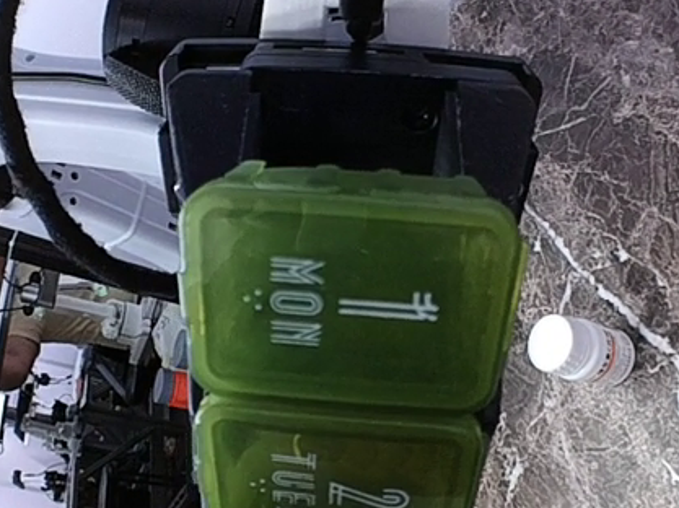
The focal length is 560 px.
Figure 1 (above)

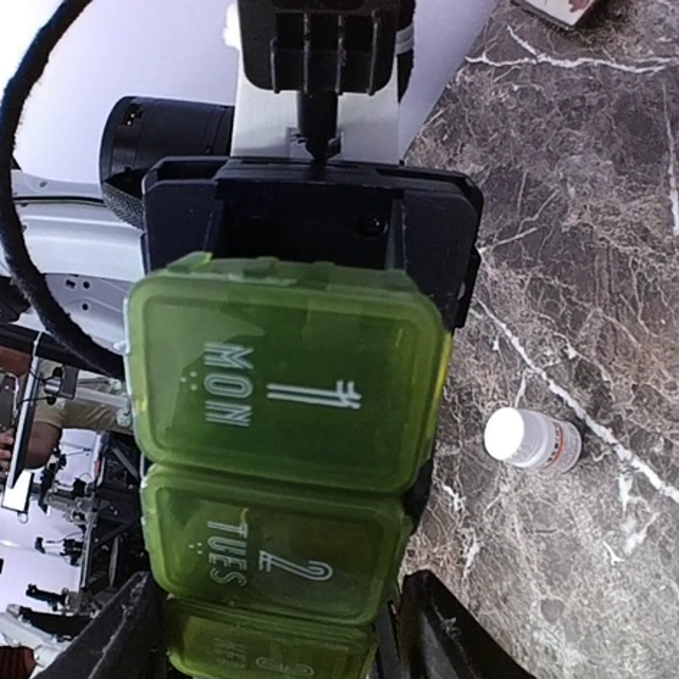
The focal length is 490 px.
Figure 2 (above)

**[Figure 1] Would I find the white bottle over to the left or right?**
Right

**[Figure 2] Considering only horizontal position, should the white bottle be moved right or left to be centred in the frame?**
Left

